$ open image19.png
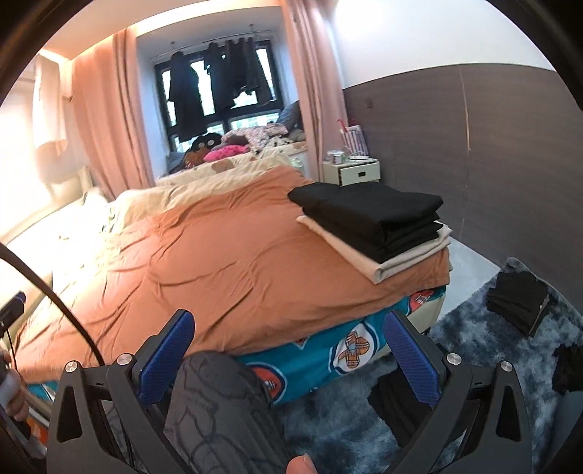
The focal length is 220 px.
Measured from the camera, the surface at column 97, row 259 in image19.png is 0.649 m away.
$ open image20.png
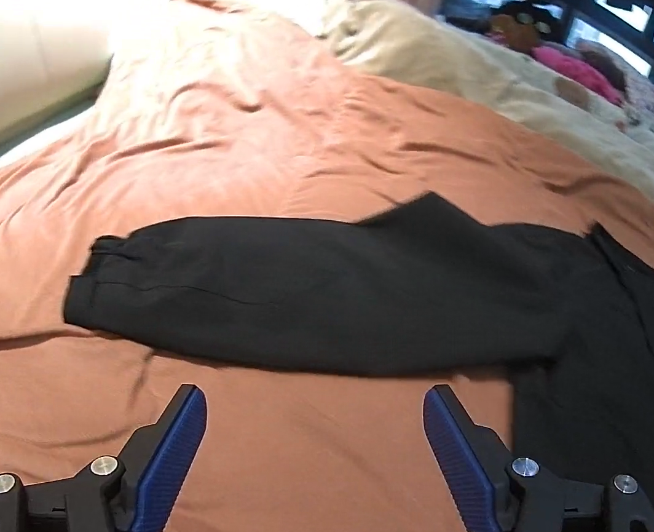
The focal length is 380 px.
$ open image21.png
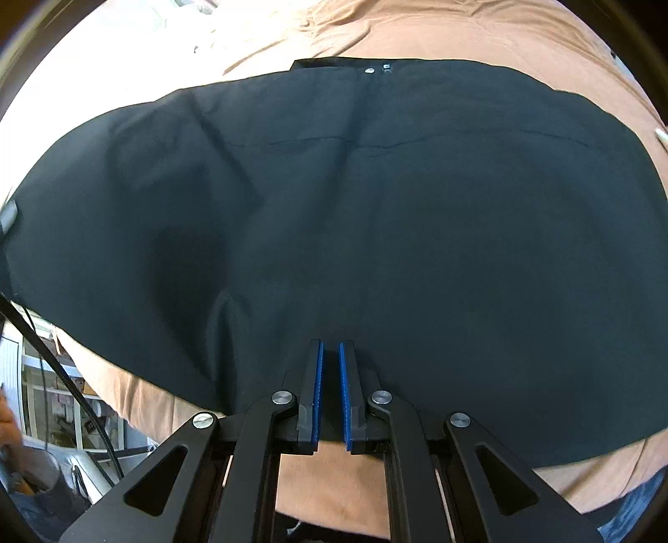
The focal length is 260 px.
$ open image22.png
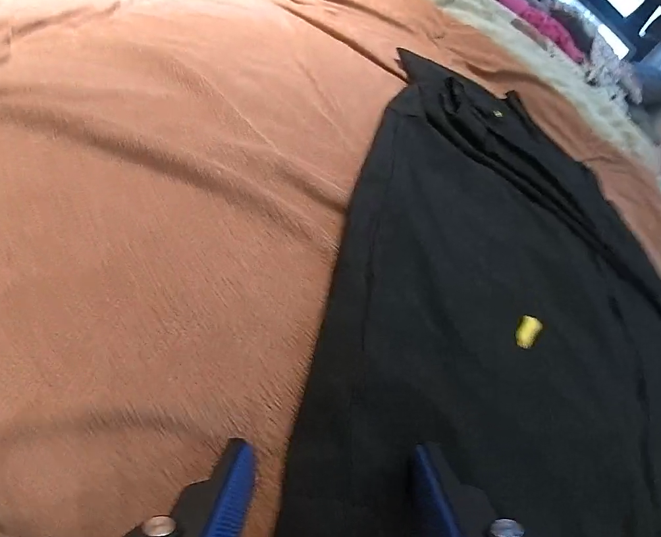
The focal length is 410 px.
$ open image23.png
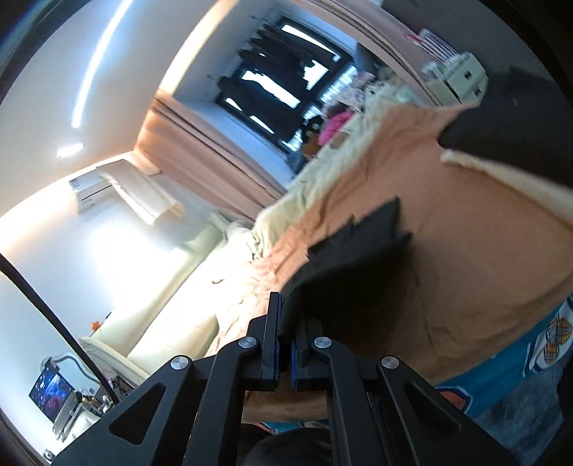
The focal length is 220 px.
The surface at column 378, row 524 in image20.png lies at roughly 0.187 m from the camera.
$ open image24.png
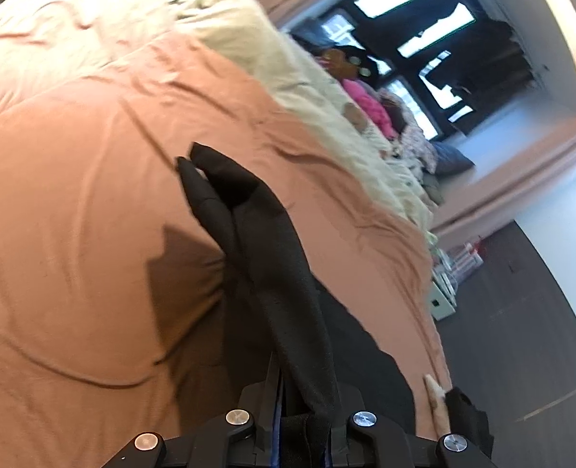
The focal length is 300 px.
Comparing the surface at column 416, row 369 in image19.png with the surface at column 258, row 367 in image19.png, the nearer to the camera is the surface at column 416, row 369 in image19.png.
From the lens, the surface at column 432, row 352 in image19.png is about 0.068 m away.
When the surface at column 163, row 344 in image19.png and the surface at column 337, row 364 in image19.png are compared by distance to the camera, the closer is the surface at column 163, row 344 in image19.png.
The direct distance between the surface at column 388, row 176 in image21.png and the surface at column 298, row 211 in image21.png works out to 0.066 m.
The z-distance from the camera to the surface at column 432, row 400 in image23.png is 0.044 m.
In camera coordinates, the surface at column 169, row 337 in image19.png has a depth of 0.079 m.
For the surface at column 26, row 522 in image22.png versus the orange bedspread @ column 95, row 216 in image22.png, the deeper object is the orange bedspread @ column 95, row 216 in image22.png.
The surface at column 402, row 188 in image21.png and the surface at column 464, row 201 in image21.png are 0.042 m apart.
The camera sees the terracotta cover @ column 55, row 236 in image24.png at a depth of 0.220 m.
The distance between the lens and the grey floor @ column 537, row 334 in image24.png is 1.134 m.
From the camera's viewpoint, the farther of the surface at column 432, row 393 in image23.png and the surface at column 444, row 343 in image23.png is the surface at column 444, row 343 in image23.png.
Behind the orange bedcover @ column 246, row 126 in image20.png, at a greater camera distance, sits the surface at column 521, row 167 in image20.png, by 0.134 m.
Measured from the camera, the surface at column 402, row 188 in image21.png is 0.159 m away.
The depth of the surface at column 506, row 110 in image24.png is 1.873 m.
